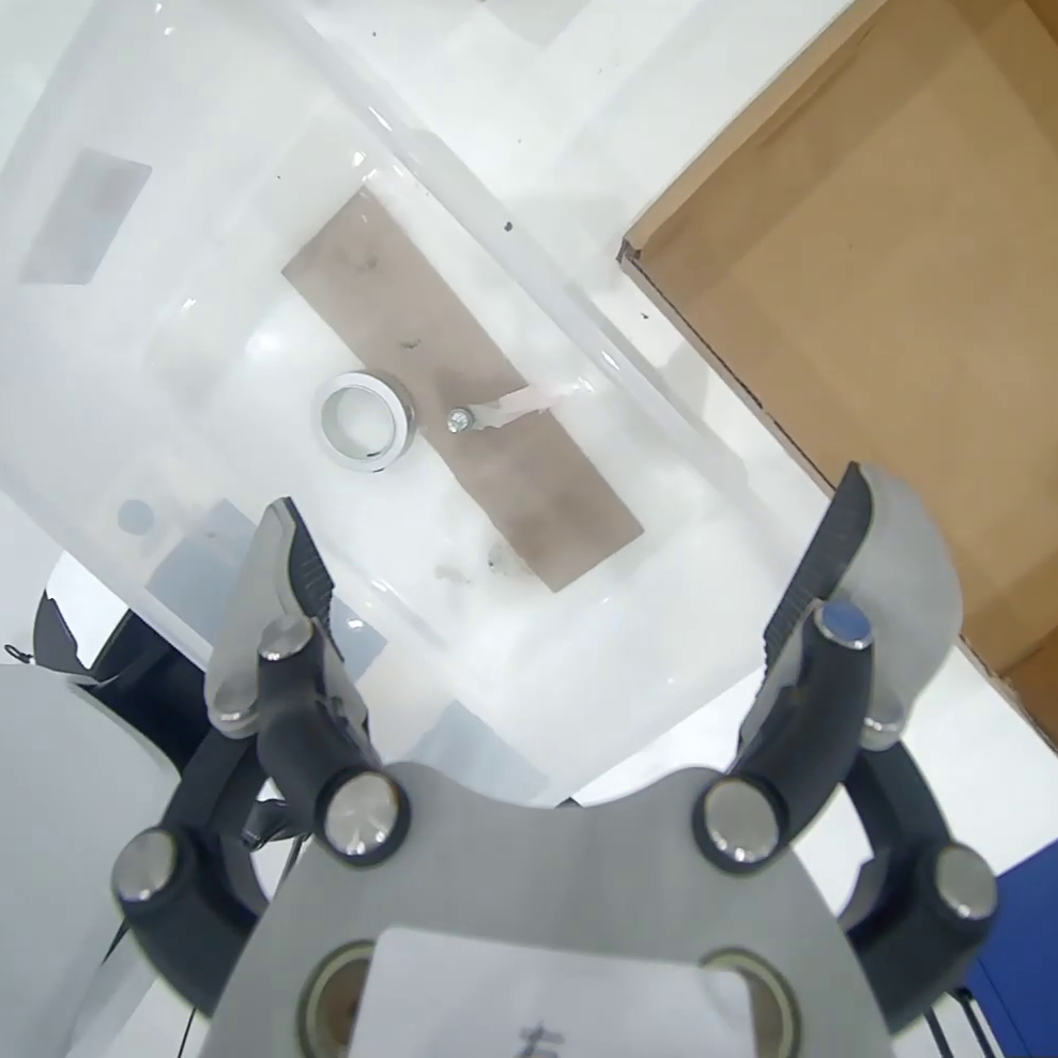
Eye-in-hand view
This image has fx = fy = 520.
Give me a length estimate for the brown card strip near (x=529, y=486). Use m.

0.219 meters

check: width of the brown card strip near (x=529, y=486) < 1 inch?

No

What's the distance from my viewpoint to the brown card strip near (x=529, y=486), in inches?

10.6 inches

